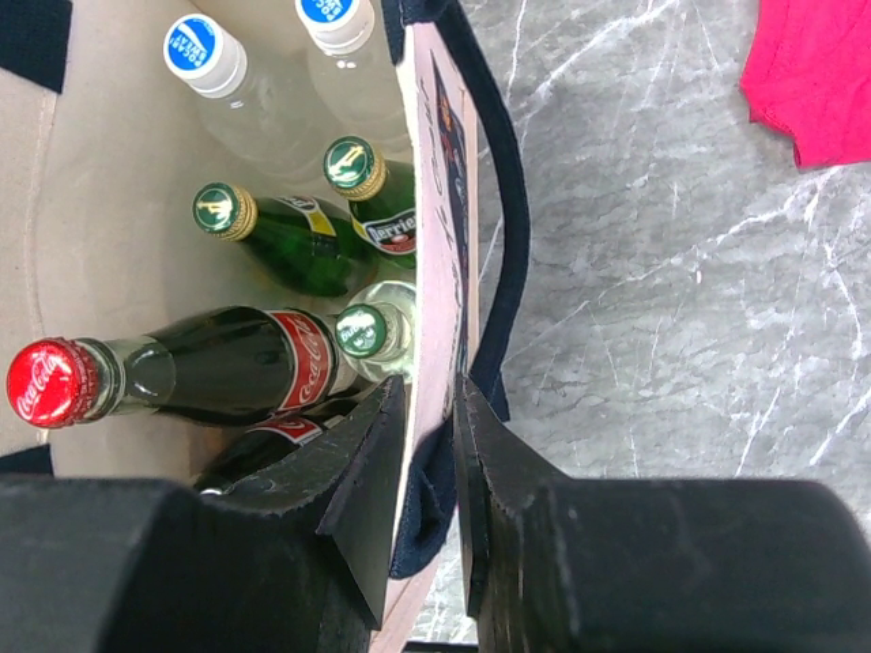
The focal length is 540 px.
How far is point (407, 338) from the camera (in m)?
0.289
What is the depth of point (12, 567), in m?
0.030
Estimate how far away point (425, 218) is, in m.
0.171
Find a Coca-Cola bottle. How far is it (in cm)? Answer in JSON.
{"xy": [237, 366], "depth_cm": 24.1}
